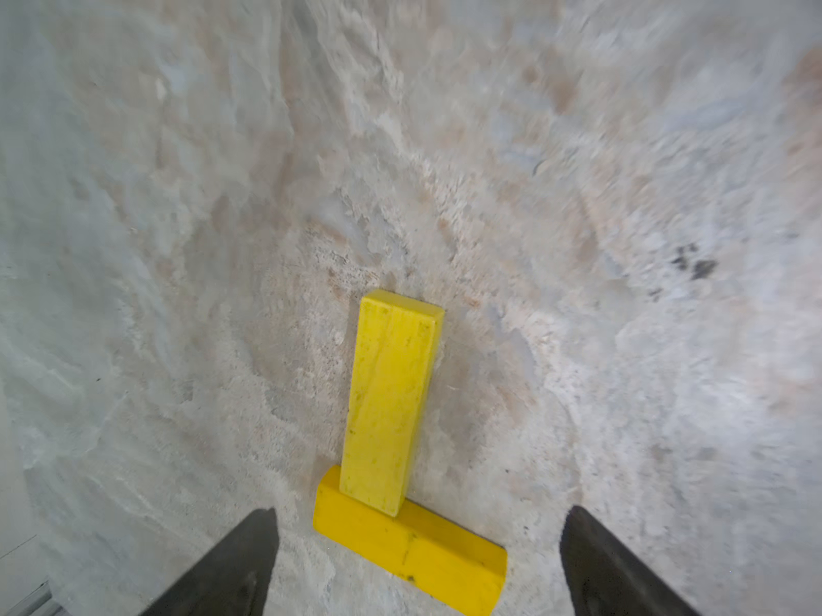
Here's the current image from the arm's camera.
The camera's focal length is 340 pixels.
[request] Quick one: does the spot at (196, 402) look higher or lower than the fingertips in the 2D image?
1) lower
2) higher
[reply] 2) higher
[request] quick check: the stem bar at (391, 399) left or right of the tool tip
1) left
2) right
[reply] 1) left
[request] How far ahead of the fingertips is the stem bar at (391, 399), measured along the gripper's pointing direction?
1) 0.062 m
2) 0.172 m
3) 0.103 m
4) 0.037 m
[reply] 4) 0.037 m
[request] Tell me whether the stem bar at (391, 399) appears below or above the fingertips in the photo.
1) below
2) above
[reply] 2) above
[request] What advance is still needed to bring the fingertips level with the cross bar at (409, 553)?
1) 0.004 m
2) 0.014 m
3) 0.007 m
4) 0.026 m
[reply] 4) 0.026 m
